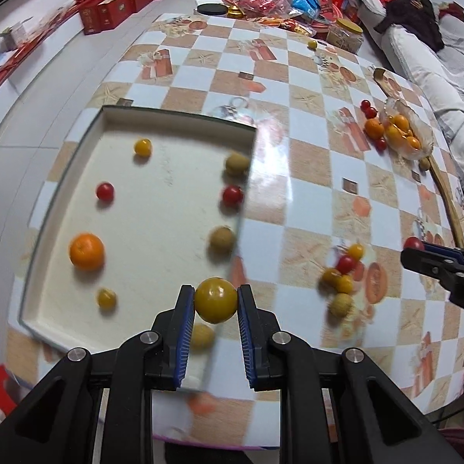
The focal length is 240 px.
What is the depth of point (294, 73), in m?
0.359
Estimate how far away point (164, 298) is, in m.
0.233
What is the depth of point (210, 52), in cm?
36.6
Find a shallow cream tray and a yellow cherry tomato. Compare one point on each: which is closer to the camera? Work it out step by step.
Shallow cream tray: at (175, 114), depth ≈ 27.0 cm
Yellow cherry tomato: at (216, 301), depth ≈ 11.0 cm
Compare the depths: 11.0 < 27.0
Closer to the camera: yellow cherry tomato
